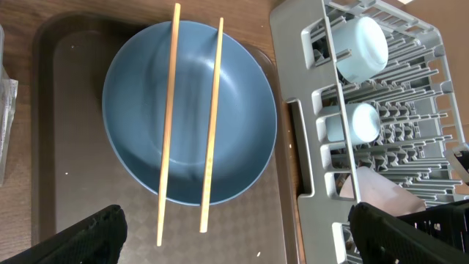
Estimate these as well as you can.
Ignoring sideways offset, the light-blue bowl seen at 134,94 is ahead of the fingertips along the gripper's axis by 7.0 inches.
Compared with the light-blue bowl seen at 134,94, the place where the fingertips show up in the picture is lower.
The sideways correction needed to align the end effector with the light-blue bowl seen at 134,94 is 4.3 inches to the left.
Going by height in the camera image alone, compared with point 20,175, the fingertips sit lower.
